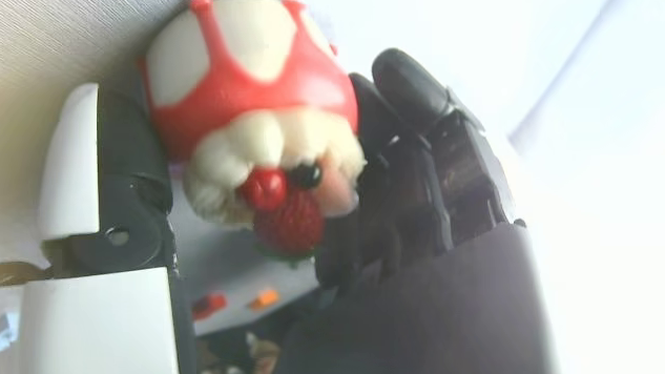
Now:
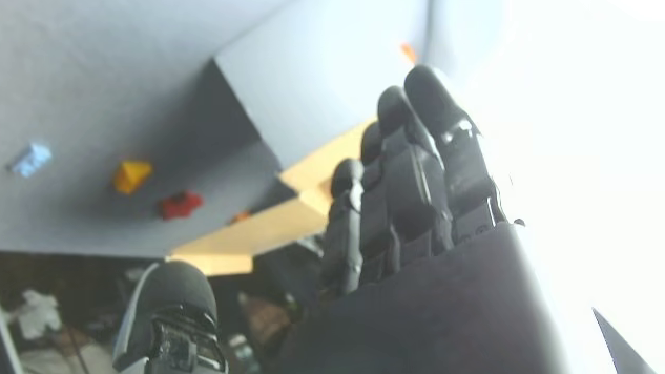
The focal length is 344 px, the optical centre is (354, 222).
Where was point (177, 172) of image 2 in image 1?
[207, 287]
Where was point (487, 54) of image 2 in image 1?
[616, 176]
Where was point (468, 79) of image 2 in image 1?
[573, 190]
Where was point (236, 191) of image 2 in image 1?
[269, 281]
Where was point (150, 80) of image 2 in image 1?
[196, 229]
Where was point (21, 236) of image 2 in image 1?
[3, 373]
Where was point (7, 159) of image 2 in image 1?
out of view
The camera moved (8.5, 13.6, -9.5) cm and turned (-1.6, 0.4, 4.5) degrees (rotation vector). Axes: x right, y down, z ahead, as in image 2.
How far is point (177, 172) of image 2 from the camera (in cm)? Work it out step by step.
Same point in image 1: (207, 287)
Lens distortion: small
With the camera's turn undone = (207, 287) rotated by (1.6, -0.4, -4.5) degrees = (210, 289)
Disparity in y = 289 - 172 = 117 px
Pixels from centre = 289 - 222 = 67 px
Depth = (focal length * move down - pixels from centre * move ahead) / disparity = (344 * 13.6 - 67 * (-9.5)) / 117 = (4678.4 - (-636.5)) / 117 = 5314.9 / 117 = 45.4 cm
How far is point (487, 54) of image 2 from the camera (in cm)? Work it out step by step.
Same point in image 1: (616, 176)
Lens distortion: small
With the camera's turn undone = (616, 176) rotated by (1.6, -0.4, -4.5) degrees = (609, 146)
Disparity in x = 609 - 487 = 122 px
Pixels from centre = 609 - 354 = 255 px
Depth = (focal length * move right - pixels from centre * move ahead) / disparity = (344 * 8.5 - 255 * (-9.5)) / 122 = (2924 - (-2422.5)) / 122 = 5346.5 / 122 = 43.8 cm
